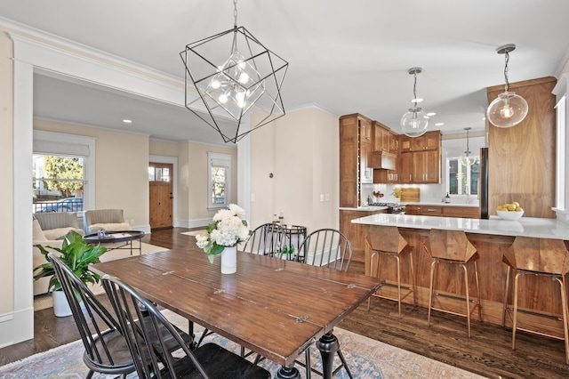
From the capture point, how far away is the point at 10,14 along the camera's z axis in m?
2.26

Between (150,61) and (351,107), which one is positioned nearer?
(150,61)

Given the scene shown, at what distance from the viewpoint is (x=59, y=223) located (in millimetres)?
5477

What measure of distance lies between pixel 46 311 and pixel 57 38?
8.80 feet

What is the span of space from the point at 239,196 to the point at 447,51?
324cm

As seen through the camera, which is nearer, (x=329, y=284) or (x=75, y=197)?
(x=329, y=284)

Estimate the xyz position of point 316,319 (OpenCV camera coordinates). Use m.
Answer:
(0.14, 0.56, 1.27)

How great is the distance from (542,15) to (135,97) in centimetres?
386

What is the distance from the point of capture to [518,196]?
3.61 metres

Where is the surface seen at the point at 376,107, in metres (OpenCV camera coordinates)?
(1.54, -1.37, 4.90)

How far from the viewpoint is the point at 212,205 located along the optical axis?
956 cm

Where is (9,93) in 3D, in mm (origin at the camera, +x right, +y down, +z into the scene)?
(-2222, -772, 2369)

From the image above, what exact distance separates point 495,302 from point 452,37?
252cm

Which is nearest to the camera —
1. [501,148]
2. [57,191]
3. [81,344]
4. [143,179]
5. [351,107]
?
[81,344]

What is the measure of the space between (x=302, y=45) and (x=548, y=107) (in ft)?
10.1

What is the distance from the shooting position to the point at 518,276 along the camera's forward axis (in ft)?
8.27

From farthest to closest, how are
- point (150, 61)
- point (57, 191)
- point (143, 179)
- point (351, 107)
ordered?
1. point (143, 179)
2. point (57, 191)
3. point (351, 107)
4. point (150, 61)

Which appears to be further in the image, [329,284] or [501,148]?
[501,148]

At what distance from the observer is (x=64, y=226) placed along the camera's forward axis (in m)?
5.54

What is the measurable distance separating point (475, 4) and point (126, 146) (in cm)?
752

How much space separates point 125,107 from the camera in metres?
5.19

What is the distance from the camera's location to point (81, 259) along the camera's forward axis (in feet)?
9.14

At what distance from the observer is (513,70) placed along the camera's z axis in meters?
3.32
